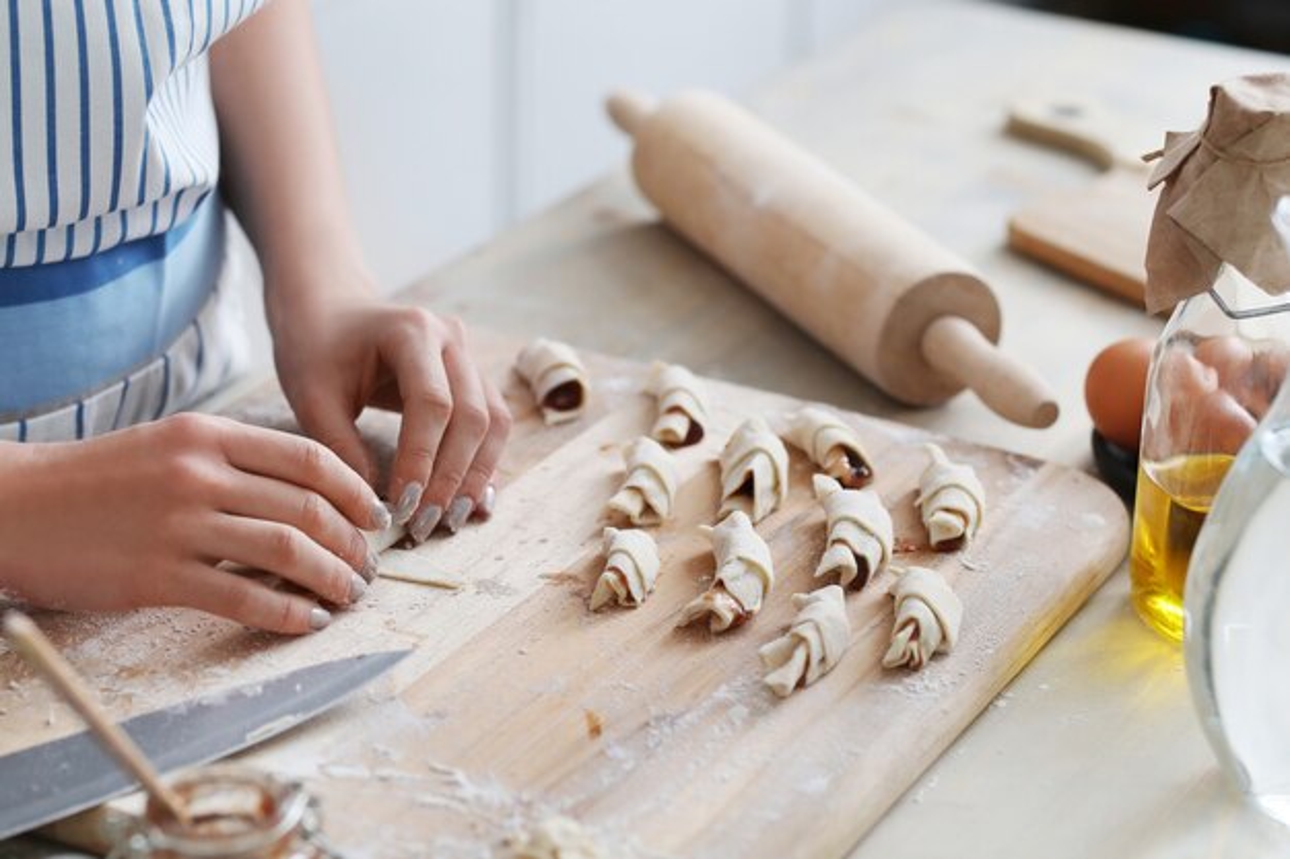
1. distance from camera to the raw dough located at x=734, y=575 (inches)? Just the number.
53.4
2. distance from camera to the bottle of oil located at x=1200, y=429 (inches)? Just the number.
52.4
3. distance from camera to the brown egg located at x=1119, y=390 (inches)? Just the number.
58.7
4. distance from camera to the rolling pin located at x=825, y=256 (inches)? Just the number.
65.0
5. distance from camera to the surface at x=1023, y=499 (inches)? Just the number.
57.8
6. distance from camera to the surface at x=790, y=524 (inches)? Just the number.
56.4
